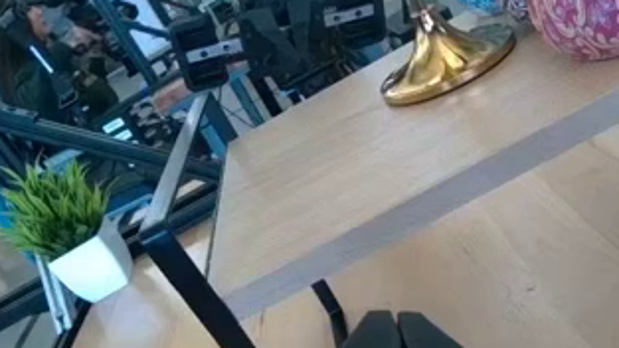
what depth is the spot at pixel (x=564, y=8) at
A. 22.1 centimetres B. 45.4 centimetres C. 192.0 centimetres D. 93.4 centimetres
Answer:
A
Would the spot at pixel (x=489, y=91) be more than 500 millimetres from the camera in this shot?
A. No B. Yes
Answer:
A
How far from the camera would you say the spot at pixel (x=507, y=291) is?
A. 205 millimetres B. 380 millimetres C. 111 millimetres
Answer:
B
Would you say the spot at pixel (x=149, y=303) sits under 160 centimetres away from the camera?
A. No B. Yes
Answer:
B
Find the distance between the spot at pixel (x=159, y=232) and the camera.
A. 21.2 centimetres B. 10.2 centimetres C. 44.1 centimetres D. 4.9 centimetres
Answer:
A
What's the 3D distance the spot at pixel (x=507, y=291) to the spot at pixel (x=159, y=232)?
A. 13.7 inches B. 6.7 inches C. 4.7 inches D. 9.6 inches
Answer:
D
